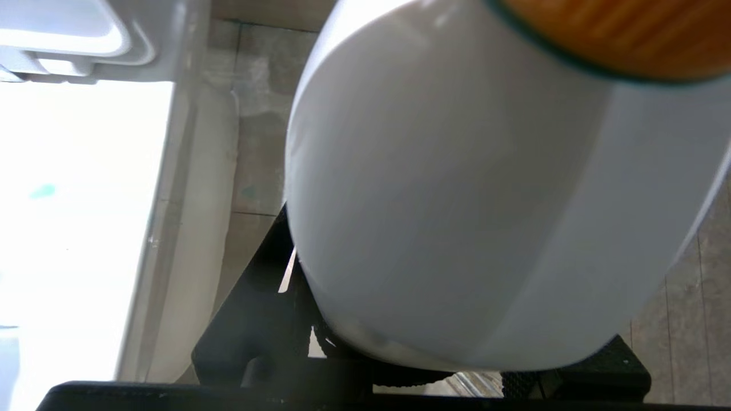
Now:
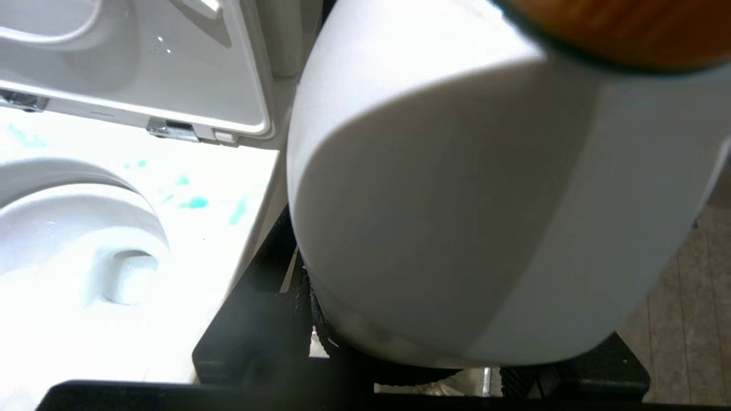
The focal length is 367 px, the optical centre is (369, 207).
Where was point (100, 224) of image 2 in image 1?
out of view
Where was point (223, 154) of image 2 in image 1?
[72, 99]
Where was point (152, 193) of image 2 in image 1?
out of view
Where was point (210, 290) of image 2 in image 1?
[93, 329]
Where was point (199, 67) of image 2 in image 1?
out of view
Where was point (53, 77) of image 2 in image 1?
out of view
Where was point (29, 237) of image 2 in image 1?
out of view
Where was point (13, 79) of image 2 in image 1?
out of view
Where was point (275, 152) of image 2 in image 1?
[168, 84]
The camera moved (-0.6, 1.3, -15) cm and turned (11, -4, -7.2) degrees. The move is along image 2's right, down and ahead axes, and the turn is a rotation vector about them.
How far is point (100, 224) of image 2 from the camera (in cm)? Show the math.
In image 1: out of view, so can't triangulate
Depth by eye ≈ 49.4 cm
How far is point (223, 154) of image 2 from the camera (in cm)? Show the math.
In image 1: (72, 99)
Lens distortion: small
Corrected for the turn = (72, 99) rotated by (-11, 4, 7.2) degrees = (134, 144)
Parallax in x = 134 - 223 = -89 px
Pixels from centre = 134 - 369 = -235 px
Depth = (focal length * move right - pixels from centre * move ahead) / parallax = (367 * (-0.6) - (-235) * (-15)) / (-89) = (-220.2 - 3525) / (-89) = -3745.2 / (-89) = 42.1 cm
